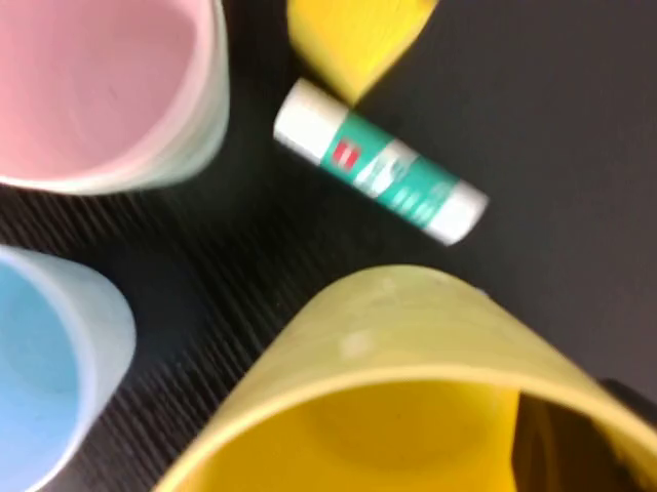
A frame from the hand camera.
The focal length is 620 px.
Operator: For this image, determine the depth of point (117, 350). Use a full sentence.
Robot: From the lens, point (117, 350) is about 22.0 centimeters away.
Operator: please estimate depth for point (617, 21)
Use a full sentence.
Robot: The estimated depth of point (617, 21) from the camera is 26.3 centimeters.
Operator: Between point (119, 148) and point (487, 97), how far is it? Use a full sentence.
Robot: Point (487, 97) and point (119, 148) are 14.8 centimeters apart.
Operator: distance from camera to point (577, 263)? Use a full sentence.
Robot: From the look of it, point (577, 263) is 27.2 centimeters from the camera.
